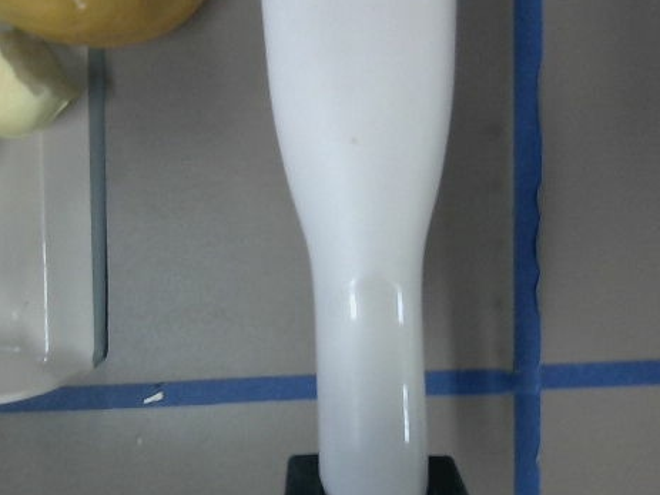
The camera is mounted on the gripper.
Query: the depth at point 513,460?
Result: Somewhere near 9.9 inches.
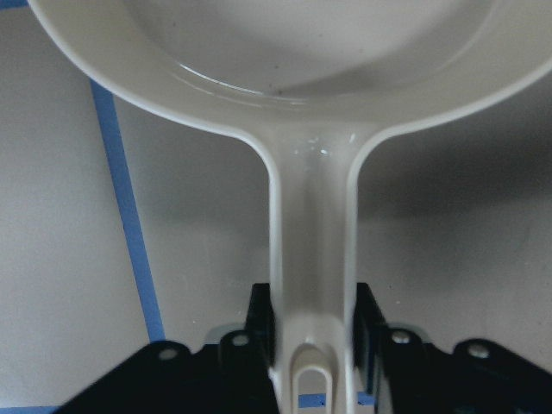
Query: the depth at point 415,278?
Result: Somewhere near 8.7 inches.
